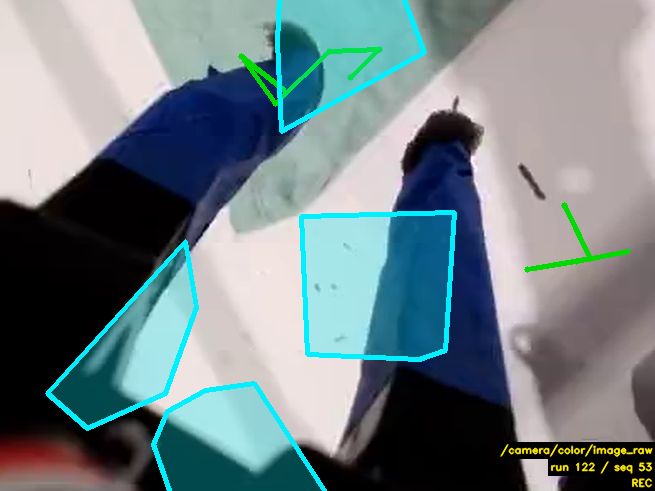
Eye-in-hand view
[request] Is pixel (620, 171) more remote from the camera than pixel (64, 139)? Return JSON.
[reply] {"estimate": false}
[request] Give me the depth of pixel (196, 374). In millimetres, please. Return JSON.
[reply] {"estimate_mm": 423}
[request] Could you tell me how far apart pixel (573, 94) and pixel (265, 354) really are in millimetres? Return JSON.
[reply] {"estimate_mm": 193}
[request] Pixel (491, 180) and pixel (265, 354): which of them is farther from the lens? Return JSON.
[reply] {"estimate": "pixel (265, 354)"}
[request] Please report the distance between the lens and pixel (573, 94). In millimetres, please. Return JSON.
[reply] {"estimate_mm": 291}
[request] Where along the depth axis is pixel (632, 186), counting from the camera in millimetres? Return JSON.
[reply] {"estimate_mm": 293}
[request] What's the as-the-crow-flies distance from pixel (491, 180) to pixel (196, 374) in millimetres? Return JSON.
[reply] {"estimate_mm": 189}
